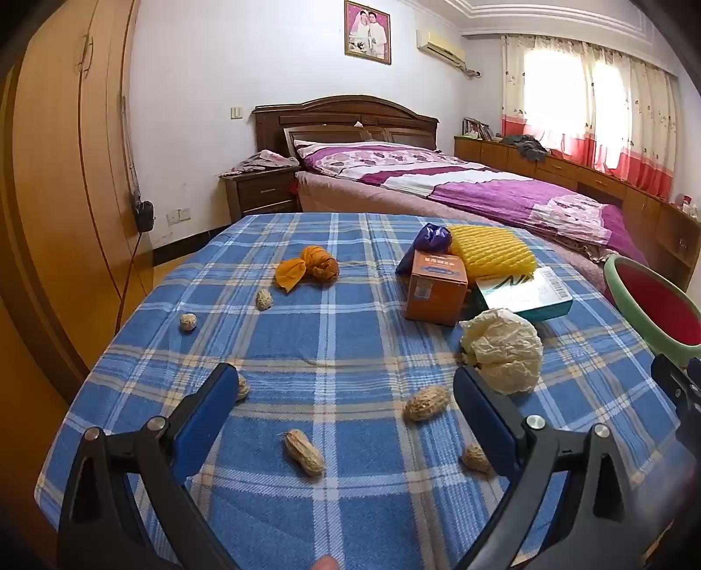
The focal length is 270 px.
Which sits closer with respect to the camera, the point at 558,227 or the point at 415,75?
the point at 558,227

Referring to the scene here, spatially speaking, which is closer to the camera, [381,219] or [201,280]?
[201,280]

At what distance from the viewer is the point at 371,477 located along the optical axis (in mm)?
113

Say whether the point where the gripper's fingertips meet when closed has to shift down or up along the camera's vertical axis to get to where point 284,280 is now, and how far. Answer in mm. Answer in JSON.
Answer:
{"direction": "up", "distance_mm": 44}

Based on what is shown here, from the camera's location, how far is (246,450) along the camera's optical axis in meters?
0.124

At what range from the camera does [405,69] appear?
6.876 ft

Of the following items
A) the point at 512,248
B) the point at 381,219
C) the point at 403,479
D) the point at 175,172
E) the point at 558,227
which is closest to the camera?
the point at 403,479

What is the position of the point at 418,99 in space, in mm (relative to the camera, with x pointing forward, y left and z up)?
(2375, -787, 2113)

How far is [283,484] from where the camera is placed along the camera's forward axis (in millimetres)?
109

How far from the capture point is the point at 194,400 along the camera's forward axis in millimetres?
76

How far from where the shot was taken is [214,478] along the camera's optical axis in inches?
4.17

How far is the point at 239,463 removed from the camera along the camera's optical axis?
0.381 ft

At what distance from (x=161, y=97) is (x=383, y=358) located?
2.056m

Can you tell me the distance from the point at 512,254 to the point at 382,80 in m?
2.721

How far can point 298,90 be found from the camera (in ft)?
5.480

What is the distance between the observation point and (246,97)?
58.35 inches

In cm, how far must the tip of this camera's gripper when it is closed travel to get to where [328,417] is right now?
4.5

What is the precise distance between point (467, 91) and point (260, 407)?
4.248 m

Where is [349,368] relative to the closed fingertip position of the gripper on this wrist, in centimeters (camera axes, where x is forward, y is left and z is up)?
(4.8, -0.2, -1.9)

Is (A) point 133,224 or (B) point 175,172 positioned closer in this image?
(A) point 133,224

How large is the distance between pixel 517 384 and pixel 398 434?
0.273ft

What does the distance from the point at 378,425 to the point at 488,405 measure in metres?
0.081

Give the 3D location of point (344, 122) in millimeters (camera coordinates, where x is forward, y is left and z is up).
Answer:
(1989, 28, 1433)

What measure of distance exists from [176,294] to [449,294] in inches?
10.68

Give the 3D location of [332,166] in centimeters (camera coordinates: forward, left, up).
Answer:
(158.7, 9.3, 78.3)

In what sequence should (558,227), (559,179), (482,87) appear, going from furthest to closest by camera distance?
(482,87), (559,179), (558,227)

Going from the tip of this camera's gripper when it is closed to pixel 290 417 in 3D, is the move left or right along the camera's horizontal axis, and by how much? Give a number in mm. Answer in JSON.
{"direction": "left", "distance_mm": 33}
